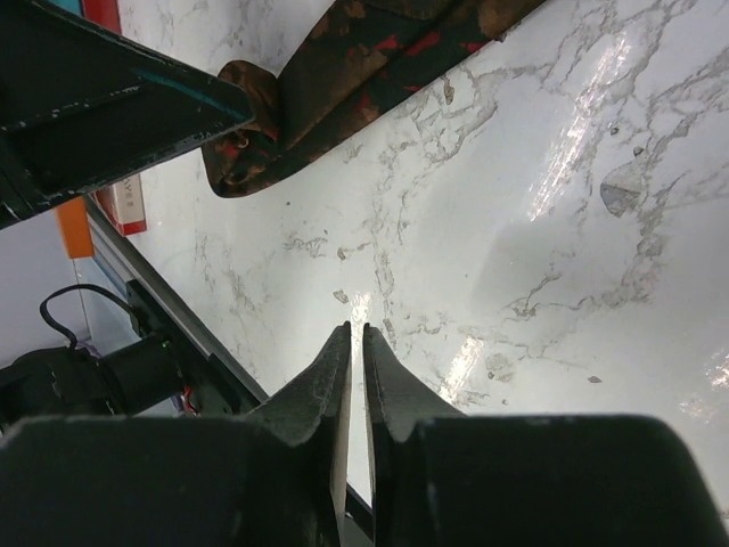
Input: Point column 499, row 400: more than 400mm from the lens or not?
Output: No
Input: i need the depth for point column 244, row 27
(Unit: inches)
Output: 8.8in
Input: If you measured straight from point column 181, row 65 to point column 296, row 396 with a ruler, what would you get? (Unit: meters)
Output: 0.131m
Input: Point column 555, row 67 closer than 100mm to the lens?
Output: No
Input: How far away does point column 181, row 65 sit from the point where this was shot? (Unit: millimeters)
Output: 157mm
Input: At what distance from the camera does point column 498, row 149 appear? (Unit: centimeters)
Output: 15.3cm
